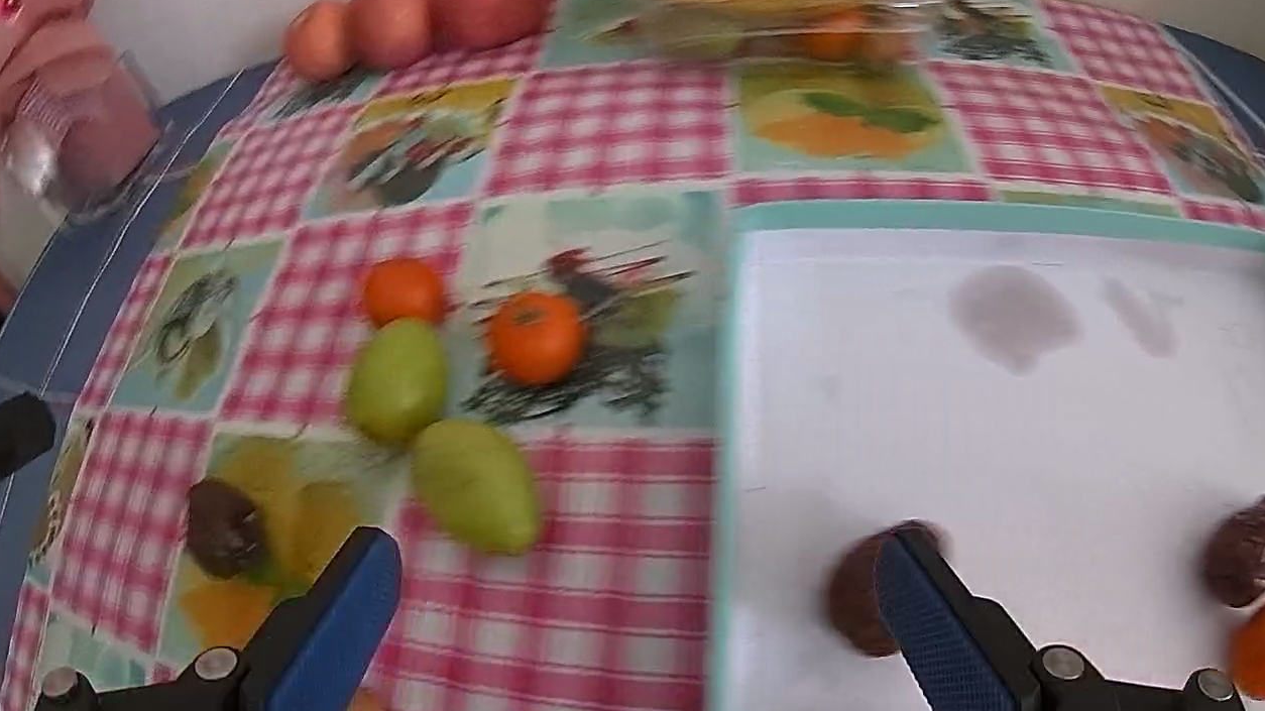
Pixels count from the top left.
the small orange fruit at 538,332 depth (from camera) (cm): 22.0
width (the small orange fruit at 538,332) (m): 0.036
